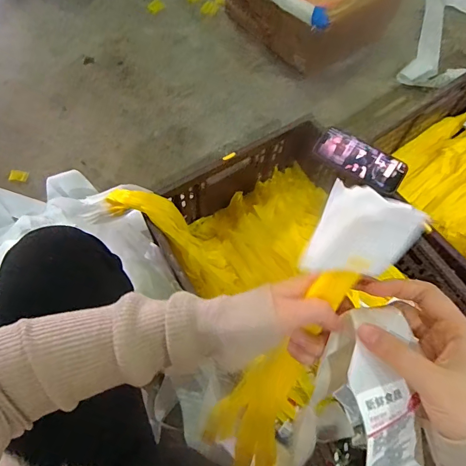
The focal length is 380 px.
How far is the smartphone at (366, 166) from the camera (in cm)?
70.6
